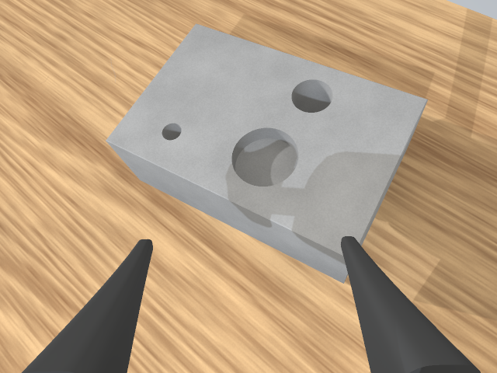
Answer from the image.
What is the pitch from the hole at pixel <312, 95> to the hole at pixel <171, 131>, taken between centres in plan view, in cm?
7.7 cm
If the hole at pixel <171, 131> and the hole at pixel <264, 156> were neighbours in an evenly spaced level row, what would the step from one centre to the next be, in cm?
5.3 cm
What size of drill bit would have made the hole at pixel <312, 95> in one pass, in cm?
2.2 cm
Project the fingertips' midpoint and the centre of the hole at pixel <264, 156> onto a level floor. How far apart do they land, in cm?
5.7 cm
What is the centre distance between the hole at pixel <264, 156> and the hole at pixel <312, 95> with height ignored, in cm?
4.3 cm
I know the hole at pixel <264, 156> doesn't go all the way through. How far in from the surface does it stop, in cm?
1.0 cm
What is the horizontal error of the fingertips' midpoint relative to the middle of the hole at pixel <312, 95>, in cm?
9.6 cm
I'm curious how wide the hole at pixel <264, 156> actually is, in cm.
3.4 cm
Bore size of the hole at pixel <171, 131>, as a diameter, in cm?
1.1 cm
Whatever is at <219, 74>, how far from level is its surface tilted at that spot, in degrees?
0 degrees
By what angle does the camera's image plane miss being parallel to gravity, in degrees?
64 degrees
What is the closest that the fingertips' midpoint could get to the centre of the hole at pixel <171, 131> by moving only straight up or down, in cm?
8.9 cm
